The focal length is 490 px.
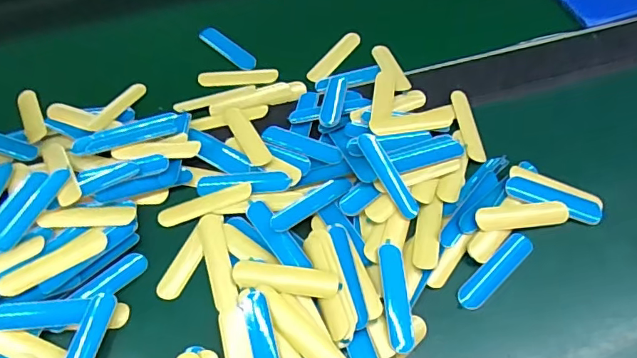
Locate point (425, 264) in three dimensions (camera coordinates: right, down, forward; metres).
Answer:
(0.064, 0.051, 0.296)

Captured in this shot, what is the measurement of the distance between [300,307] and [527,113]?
21.9cm

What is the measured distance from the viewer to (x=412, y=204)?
31.8 cm

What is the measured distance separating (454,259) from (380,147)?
0.282 feet

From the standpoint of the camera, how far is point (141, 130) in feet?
1.142

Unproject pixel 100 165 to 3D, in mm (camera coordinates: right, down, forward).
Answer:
(-149, -9, 337)

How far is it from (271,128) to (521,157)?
176 millimetres

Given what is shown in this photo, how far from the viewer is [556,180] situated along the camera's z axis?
0.331m

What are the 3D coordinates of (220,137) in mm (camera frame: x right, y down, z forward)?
(-70, -30, 352)

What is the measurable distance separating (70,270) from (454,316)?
0.231 meters

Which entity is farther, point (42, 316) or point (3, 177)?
point (3, 177)

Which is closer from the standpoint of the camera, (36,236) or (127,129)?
(36,236)

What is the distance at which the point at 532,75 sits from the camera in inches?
15.22

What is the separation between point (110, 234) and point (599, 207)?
1.030 feet

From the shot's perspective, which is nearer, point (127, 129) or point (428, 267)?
point (428, 267)

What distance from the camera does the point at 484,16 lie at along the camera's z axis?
641mm

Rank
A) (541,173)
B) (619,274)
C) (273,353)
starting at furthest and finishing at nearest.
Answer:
(541,173) → (619,274) → (273,353)

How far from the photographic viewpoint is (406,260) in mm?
300

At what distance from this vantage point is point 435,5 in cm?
65.9

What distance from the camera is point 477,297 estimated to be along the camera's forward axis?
0.292 m

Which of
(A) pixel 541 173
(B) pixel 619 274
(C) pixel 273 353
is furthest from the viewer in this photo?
(A) pixel 541 173

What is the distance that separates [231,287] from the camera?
0.293 meters

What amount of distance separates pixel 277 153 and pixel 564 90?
0.224 metres
